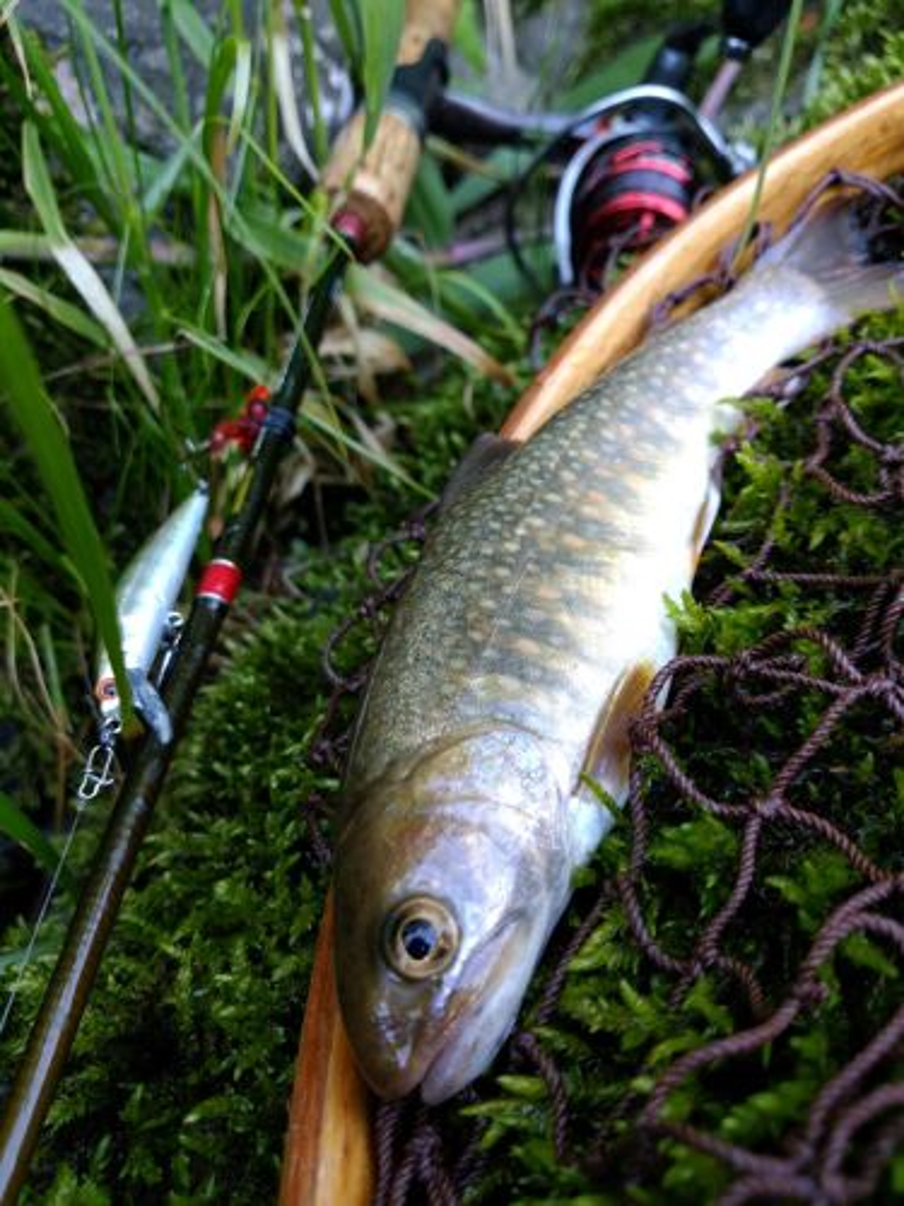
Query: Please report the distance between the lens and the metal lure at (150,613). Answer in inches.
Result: Close to 10.7 inches.
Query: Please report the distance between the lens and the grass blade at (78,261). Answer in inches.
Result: Close to 11.6 inches.
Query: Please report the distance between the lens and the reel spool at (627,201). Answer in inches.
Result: Close to 14.1 inches.
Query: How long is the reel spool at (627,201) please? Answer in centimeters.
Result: Maybe 4.3 centimeters.
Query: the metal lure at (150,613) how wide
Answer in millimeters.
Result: I'd say 10 millimeters.
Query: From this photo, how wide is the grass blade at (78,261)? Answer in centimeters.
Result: I'd estimate 0.5 centimeters.
